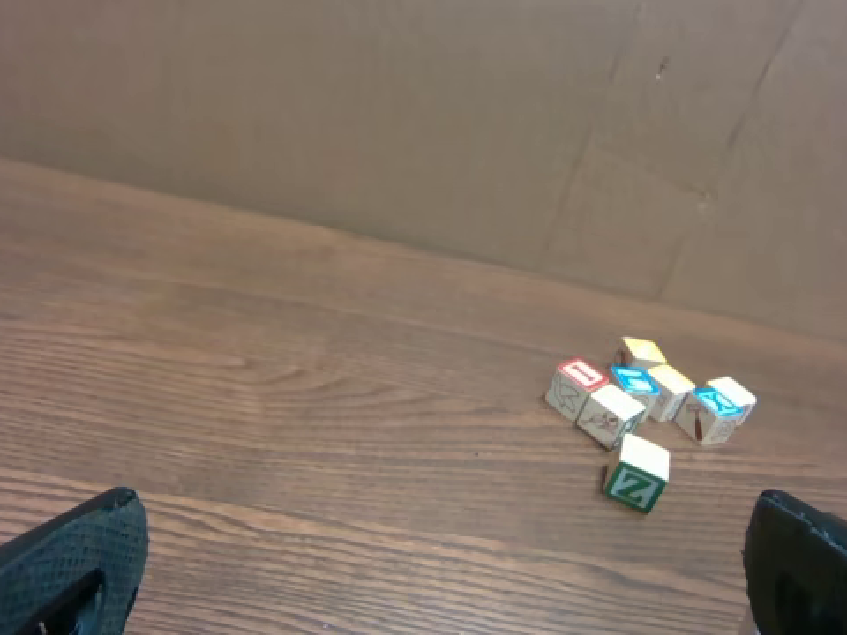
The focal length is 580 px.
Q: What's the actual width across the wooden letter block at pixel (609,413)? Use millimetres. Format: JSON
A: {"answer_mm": 34}
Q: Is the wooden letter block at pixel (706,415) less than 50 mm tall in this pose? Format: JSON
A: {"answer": true}
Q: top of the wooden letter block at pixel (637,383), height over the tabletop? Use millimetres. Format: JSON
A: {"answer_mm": 31}
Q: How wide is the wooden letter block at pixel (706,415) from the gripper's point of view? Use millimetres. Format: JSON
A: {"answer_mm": 41}
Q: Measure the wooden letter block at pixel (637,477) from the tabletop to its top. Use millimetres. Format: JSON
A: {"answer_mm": 30}
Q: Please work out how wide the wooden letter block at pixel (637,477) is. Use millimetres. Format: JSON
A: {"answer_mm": 32}
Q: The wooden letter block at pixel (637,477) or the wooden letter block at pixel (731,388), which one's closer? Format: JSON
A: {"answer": "wooden letter block at pixel (637,477)"}
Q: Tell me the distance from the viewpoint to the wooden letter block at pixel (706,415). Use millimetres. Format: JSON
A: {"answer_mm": 427}
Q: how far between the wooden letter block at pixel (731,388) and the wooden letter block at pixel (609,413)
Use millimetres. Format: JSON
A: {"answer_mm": 129}
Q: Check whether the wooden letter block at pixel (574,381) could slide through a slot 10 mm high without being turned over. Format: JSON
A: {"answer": false}
